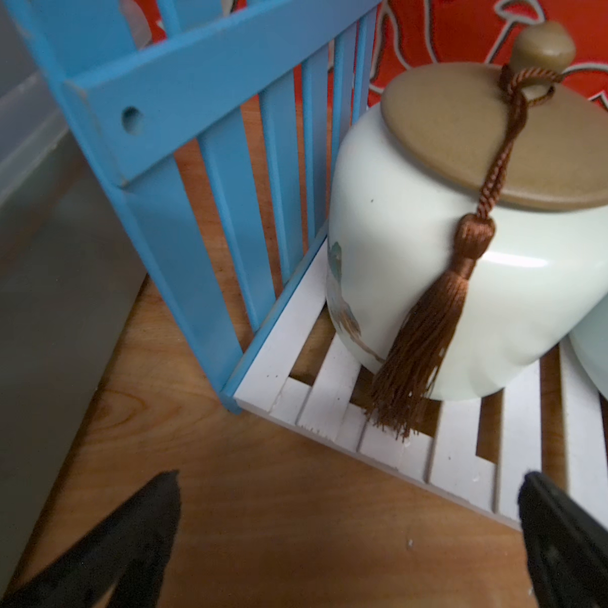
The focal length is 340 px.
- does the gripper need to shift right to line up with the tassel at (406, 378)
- yes
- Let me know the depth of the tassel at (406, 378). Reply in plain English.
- 0.133 m or so.
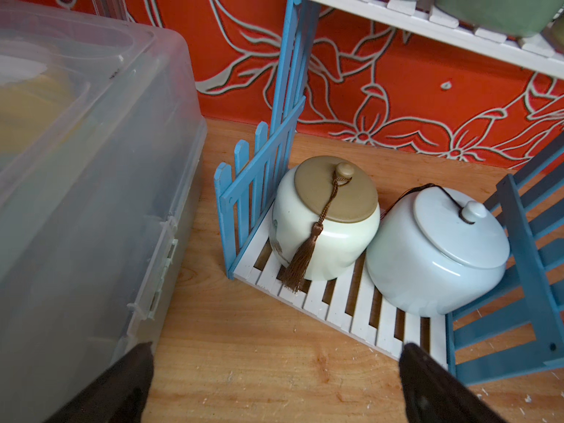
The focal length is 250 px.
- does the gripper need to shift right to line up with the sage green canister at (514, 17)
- yes
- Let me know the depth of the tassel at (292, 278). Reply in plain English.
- 0.296 m or so.
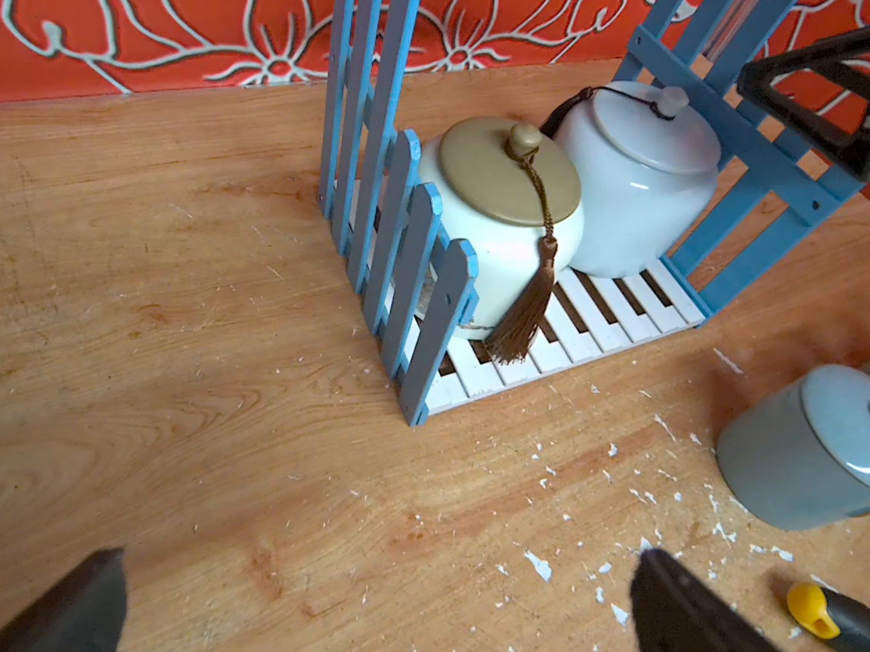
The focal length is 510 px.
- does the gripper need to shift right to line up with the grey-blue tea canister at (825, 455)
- yes
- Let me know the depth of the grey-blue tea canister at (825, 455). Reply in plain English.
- 0.303 m or so.
